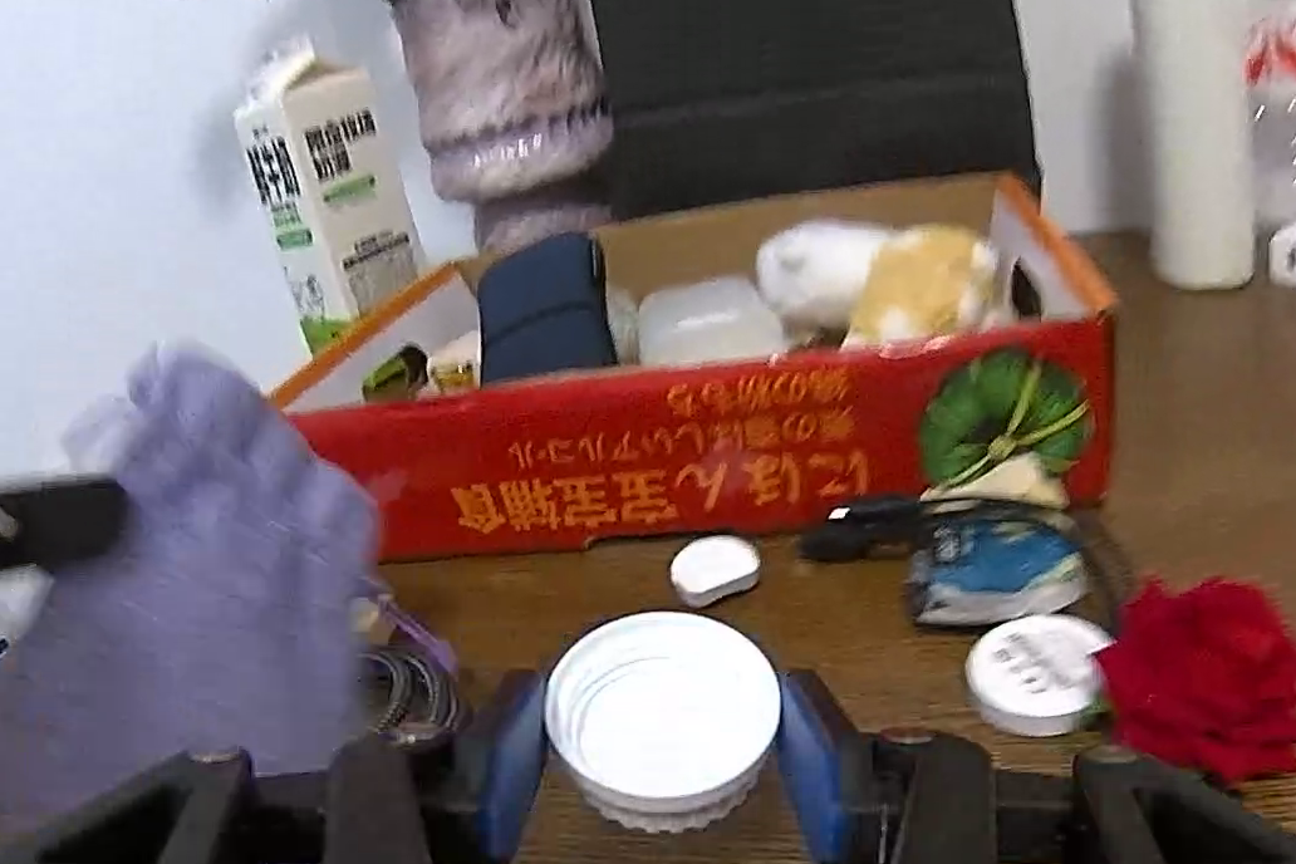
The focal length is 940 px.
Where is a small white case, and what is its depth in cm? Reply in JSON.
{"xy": [718, 568], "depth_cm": 29.7}
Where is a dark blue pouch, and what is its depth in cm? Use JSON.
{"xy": [540, 308], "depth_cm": 43.3}
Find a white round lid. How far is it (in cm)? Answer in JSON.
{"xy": [663, 718], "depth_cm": 12.6}
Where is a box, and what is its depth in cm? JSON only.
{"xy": [786, 445], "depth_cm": 30.3}
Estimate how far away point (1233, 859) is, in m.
0.069
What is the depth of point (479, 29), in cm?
52.4
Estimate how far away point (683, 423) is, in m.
0.306
